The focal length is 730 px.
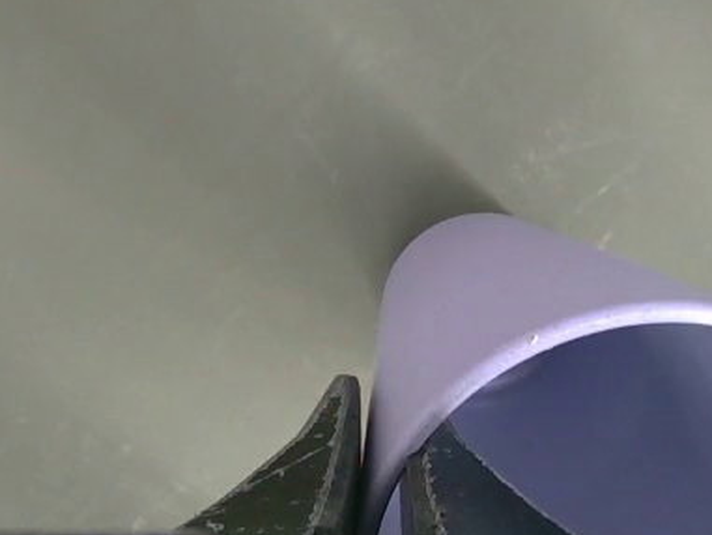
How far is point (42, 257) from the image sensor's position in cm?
23.2

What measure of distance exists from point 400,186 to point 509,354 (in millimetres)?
138

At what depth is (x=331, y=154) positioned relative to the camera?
0.742 ft

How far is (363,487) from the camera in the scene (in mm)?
89

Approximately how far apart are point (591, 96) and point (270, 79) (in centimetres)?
9.8

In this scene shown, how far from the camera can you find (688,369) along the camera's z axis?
16.1 cm

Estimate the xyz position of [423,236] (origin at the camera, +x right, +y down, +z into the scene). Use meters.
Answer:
(0.021, -0.009, 0.228)

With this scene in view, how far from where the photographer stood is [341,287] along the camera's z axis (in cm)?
23.8

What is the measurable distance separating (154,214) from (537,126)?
121 millimetres

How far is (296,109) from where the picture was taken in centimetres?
22.2

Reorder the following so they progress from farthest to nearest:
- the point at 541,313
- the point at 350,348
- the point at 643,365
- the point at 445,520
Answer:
the point at 350,348, the point at 643,365, the point at 541,313, the point at 445,520

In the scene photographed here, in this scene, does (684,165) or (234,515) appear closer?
(234,515)

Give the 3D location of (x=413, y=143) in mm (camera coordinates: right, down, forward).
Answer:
(18, -38, 226)

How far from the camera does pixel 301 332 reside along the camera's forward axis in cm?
24.1

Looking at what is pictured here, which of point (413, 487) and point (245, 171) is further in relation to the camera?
point (245, 171)

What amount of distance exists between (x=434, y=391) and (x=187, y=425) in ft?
0.547

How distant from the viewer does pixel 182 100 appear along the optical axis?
22.0cm

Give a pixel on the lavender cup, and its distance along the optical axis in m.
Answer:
[554, 307], 0.107 m
